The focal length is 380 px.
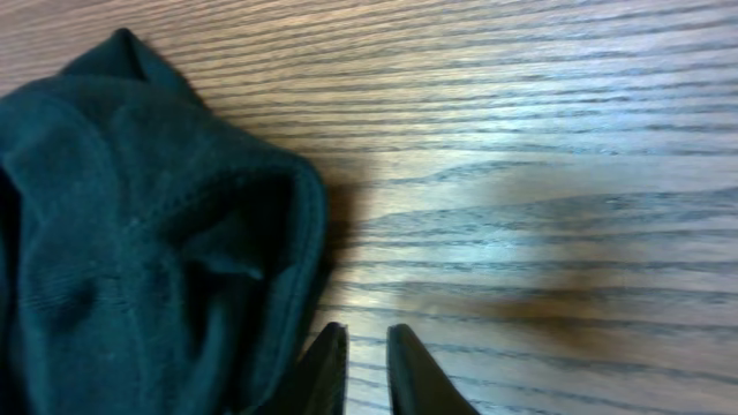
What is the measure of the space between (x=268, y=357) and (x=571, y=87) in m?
0.14

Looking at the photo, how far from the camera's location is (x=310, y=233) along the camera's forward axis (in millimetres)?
130

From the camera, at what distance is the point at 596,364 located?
0.339ft

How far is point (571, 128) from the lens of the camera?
107 millimetres

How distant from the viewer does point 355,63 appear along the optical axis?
13.6 centimetres

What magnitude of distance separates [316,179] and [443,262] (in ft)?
0.17

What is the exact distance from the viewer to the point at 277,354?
0.451ft

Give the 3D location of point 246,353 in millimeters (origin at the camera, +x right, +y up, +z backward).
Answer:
(-45, -56, -142)

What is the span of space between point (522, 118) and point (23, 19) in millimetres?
303

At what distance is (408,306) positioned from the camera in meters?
0.13

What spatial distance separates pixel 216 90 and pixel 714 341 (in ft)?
0.62

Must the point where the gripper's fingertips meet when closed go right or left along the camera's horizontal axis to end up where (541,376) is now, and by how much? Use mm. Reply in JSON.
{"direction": "right", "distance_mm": 52}

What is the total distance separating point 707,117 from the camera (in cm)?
9.4

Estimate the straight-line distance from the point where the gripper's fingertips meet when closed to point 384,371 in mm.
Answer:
42

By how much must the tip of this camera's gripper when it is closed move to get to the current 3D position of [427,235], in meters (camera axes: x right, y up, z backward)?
(0.021, 0.025, -0.029)

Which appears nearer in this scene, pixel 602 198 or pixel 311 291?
pixel 602 198

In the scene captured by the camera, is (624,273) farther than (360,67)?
No

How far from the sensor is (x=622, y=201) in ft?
0.33

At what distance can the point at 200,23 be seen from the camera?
170 mm

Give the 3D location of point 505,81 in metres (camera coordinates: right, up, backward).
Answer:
(0.043, 0.038, -0.115)

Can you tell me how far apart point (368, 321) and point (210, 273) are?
59 mm

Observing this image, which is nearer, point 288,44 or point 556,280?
point 556,280

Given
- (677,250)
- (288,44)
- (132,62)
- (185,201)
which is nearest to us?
(677,250)

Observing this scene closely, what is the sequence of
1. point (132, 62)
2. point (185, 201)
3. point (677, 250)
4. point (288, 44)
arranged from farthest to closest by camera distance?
point (132, 62)
point (288, 44)
point (185, 201)
point (677, 250)

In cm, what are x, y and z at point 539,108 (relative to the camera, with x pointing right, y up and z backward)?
(5.2, 2.9, -11.1)

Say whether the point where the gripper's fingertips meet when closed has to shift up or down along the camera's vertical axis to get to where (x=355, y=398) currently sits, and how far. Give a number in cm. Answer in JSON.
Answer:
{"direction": "down", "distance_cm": 3.4}
